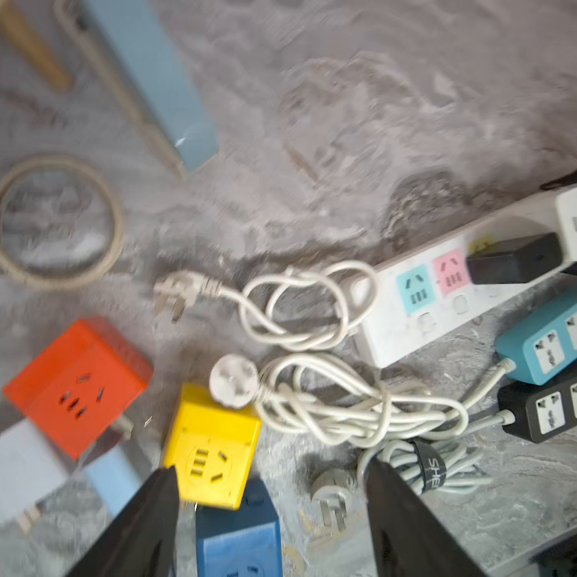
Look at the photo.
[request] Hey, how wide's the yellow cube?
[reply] 6.0 cm
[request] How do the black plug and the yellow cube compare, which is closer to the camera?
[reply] The yellow cube
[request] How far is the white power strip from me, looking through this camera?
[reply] 29.8 cm
